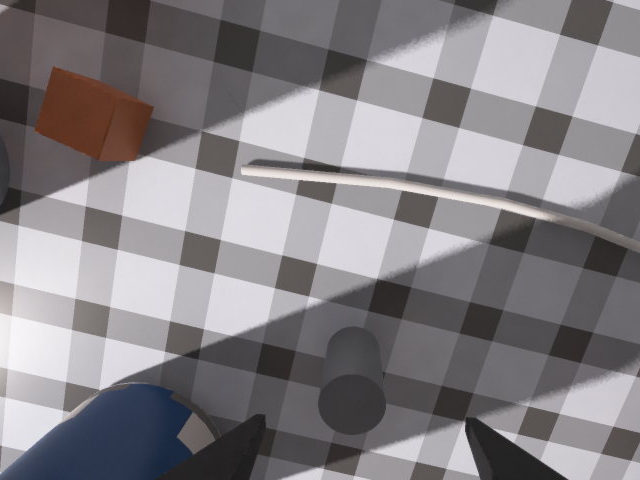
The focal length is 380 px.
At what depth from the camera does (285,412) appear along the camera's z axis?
0.578 ft

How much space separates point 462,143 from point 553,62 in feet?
0.14

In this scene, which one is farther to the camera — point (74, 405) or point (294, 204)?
point (74, 405)

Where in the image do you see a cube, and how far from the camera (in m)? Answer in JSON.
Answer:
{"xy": [92, 117], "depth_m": 0.134}

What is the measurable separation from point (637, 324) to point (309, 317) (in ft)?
0.47

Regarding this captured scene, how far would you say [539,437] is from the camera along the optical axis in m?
0.17

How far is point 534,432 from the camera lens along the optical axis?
167 mm

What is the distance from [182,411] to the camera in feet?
0.55

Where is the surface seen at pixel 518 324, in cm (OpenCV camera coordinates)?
(8.7, 3.7, 15.7)

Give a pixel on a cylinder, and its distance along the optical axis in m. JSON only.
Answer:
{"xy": [352, 382], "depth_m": 0.128}

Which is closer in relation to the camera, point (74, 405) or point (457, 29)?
point (457, 29)

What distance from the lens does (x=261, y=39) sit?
0.14 meters

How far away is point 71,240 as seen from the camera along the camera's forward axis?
0.17m

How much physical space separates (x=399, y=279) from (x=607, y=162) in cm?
9.5

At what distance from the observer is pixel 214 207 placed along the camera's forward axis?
0.16m

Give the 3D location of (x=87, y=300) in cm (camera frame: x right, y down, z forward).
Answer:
(-10.0, 2.6, 17.4)

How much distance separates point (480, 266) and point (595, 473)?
11.9cm

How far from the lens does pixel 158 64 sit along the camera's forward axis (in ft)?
0.49
